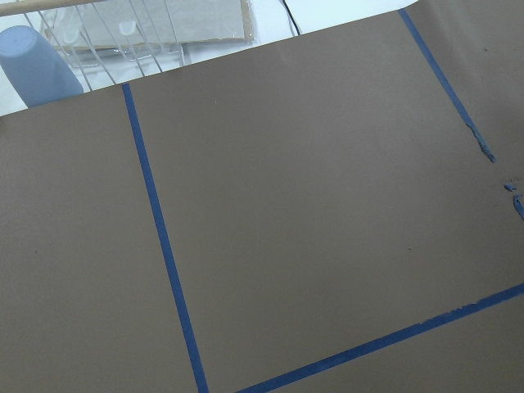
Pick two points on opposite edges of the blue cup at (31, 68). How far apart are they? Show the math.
Real span: about 6.8 cm
Edge pixels: (11, 83), (56, 52)
Span in the image = sqrt((56 - 11)^2 + (83 - 52)^2) = 55 px
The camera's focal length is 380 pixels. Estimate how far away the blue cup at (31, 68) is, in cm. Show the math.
Depth = focal length * real span / span in the image = 380 * 6.8 / 55 = 47.0 cm
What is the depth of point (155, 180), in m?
0.46
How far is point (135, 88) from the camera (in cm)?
50.1
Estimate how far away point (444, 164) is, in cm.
46.4
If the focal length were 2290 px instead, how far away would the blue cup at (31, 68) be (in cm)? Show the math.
Depth = focal length * real span / span in the image = 2290 * 6.8 / 55 = 283.1 cm
